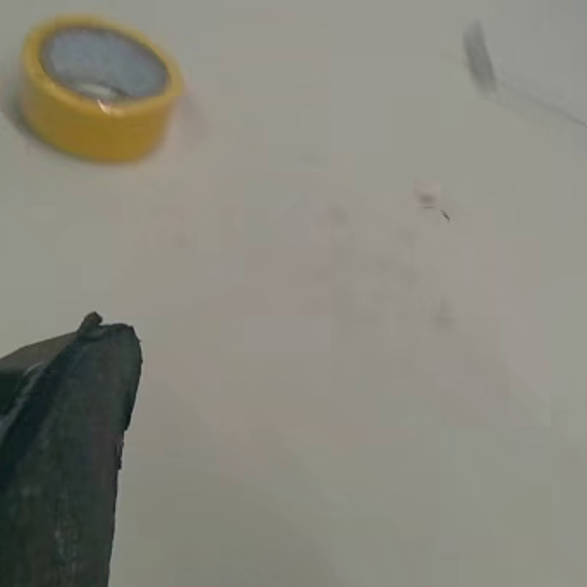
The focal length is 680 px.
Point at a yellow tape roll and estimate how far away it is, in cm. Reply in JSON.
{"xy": [102, 86], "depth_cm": 21.5}
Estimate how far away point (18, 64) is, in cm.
21.3
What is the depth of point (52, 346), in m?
0.078
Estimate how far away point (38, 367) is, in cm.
7.1
